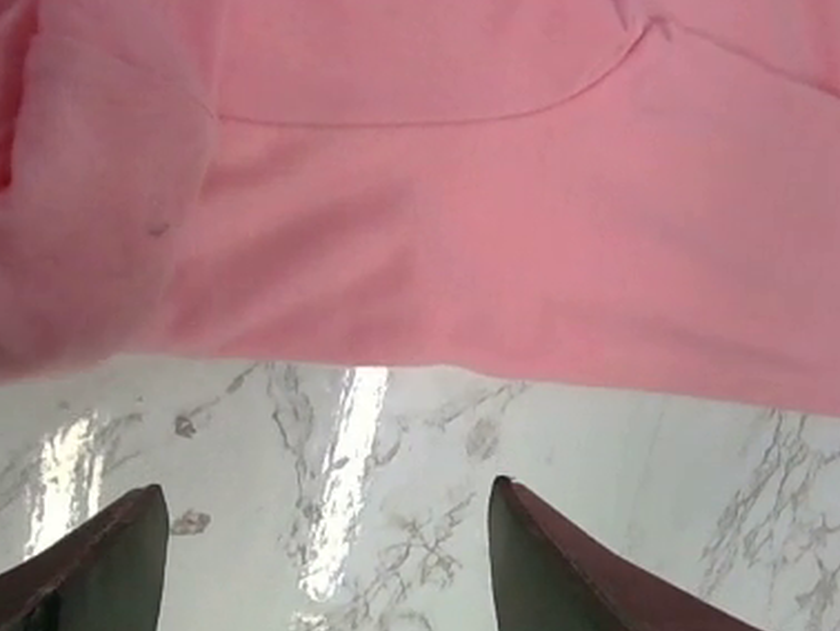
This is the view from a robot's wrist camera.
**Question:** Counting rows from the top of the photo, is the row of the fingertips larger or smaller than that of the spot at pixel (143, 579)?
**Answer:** smaller

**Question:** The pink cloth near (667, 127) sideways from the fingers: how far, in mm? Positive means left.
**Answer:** -105

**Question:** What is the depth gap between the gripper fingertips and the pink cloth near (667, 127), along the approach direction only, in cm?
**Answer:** 15.4

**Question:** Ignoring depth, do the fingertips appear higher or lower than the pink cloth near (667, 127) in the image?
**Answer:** lower

